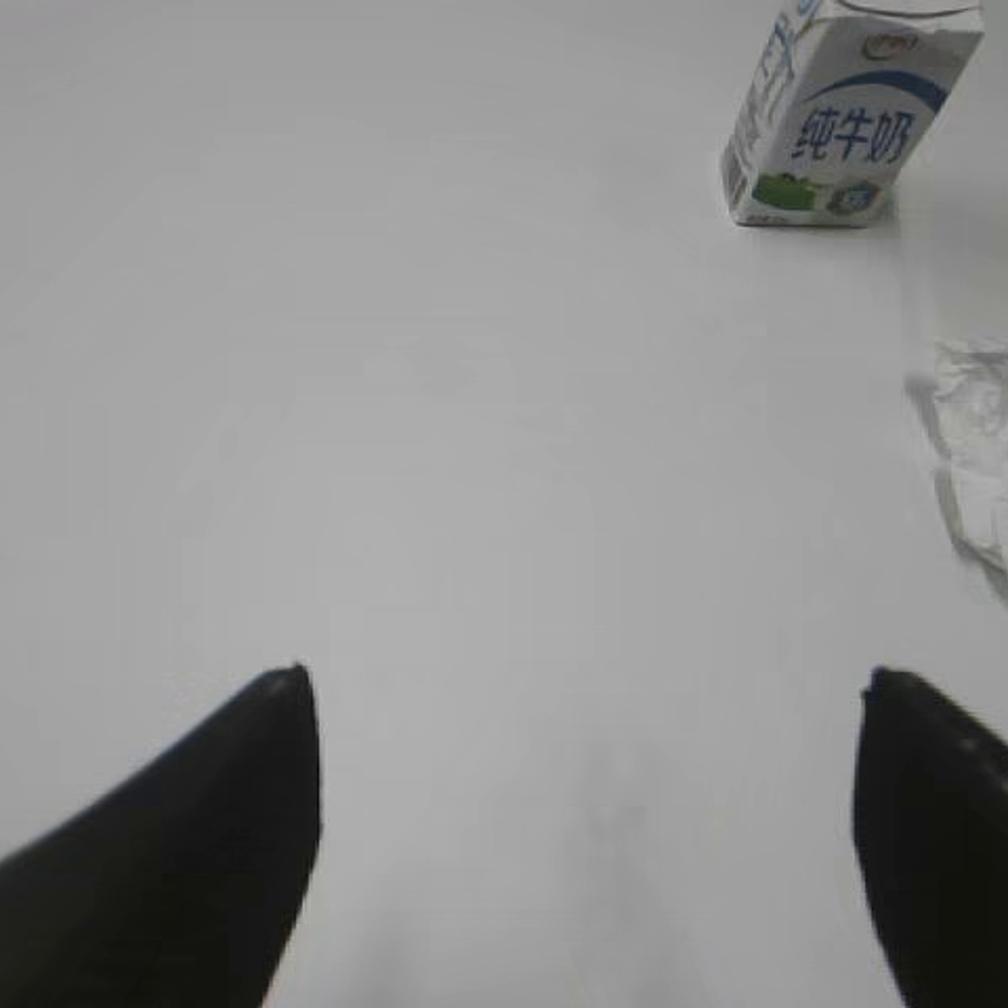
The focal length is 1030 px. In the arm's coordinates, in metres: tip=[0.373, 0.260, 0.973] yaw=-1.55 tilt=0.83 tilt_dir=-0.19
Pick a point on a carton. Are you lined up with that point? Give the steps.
Carton: at (849, 118)
Going straight down, the gripper lands at: (416, 886)
Gap right in the picture ≈ 0.143 m
Gap up in the picture ≈ 0.280 m
Picture right, in the arm's axes = (cos(yaw), sin(yaw)) = (cos(-1.55), sin(-1.55)) = (0.021, -1.000)
Picture up, in the arm's axes = (-sin(yaw), cos(yaw)) = (1.000, 0.021)
Move = gap right × picture right + gap up × picture up = 0.143 × (0.021, -1.000) + 0.280 × (1.000, 0.021) = (0.283, -0.137) m
Goal = tip + move = (0.373, 0.260) + (0.283, -0.137) = (0.656, 0.123) m
Length of the move = √(0.283² + (-0.137)²) = 0.314 m
Lined up (within 0.02 m)? 0.314 ≥ 0.02, so no
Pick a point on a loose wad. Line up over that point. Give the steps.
Loose wad: at (994, 458)
Going straight down, the gripper lands at: (416, 886)
Gap right in the picture ≈ 0.206 m
Gap up in the picture ≈ 0.156 m
Picture right, in the arm's axes = (cos(yaw), sin(yaw)) = (cos(-1.55), sin(-1.55)) = (0.021, -1.000)
Picture up, in the arm's axes = (-sin(yaw), cos(yaw)) = (1.000, 0.021)
Move = gap right × picture right + gap up × picture up = 0.206 × (0.021, -1.000) + 0.156 × (1.000, 0.021) = (0.160, -0.203) m
Goal = tip + move = (0.373, 0.260) + (0.160, -0.203) = (0.533, 0.057) m
Length of the move = √(0.160² + (-0.203)²) = 0.258 m
Lined up already (within 0.02 m)? 0.258 ≥ 0.02, so no
